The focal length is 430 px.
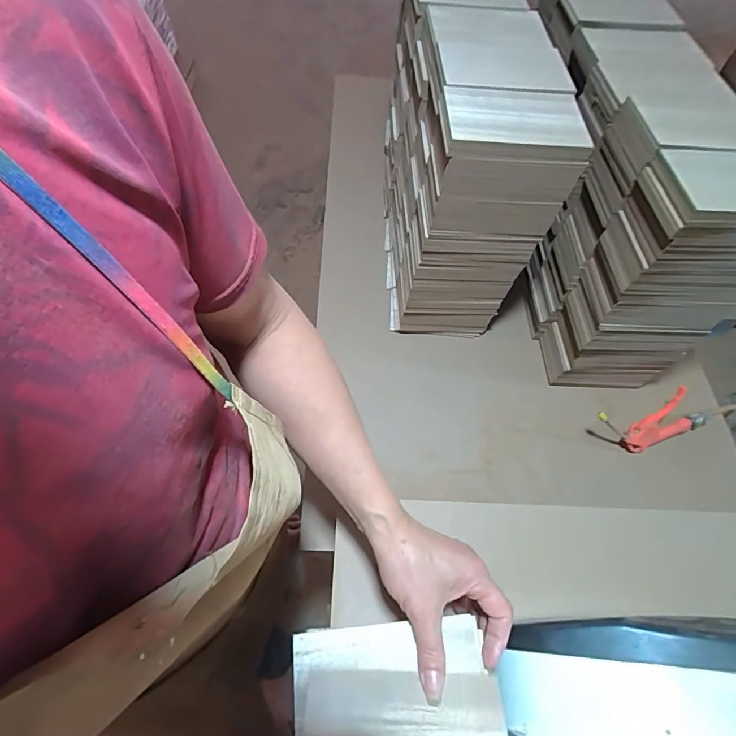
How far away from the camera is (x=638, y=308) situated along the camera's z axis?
1.878ft

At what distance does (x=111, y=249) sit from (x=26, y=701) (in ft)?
0.676

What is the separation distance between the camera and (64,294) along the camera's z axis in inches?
6.36

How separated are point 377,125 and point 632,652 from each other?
1282mm

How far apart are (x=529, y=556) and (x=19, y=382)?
0.529 meters

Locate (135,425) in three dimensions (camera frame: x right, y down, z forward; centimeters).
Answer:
(-11.0, 2.7, 20.2)

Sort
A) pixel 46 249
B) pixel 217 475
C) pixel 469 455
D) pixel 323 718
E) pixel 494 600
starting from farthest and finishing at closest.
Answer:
pixel 469 455, pixel 494 600, pixel 323 718, pixel 217 475, pixel 46 249

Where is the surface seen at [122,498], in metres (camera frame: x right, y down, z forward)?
(-0.119, 0.063, 0.207)

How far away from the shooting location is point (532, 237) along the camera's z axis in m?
0.598

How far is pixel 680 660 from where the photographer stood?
1.091 feet

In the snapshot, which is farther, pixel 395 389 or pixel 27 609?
pixel 395 389

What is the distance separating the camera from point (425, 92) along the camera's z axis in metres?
0.621

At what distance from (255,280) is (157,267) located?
0.131 m

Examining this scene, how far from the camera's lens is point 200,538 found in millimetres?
283

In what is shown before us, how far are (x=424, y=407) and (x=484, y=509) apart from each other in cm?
24.8

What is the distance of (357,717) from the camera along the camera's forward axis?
0.338 meters

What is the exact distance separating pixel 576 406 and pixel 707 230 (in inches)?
15.27

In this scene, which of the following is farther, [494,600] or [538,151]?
[538,151]

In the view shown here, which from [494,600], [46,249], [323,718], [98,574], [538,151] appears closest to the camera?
[46,249]

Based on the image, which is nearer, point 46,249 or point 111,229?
point 46,249

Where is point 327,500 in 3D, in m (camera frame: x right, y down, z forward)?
(-0.059, 0.192, 0.622)

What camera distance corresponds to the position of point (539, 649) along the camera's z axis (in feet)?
1.216

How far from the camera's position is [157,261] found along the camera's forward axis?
205 mm
